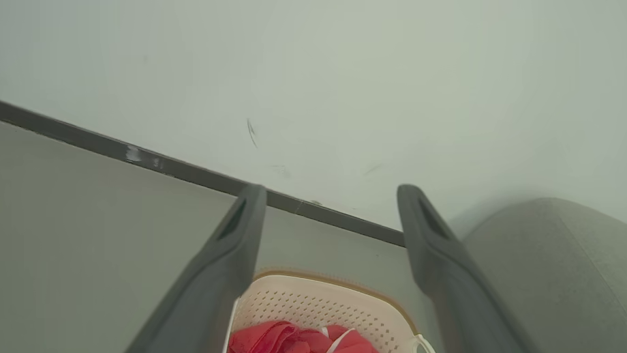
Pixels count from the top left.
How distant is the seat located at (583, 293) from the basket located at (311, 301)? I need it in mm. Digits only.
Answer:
415
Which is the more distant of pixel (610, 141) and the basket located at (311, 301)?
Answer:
pixel (610, 141)
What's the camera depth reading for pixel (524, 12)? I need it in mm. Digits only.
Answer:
441
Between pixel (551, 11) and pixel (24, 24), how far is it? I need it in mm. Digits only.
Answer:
789
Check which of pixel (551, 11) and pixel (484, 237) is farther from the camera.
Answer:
pixel (484, 237)
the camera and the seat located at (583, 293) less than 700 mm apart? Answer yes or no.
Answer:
yes
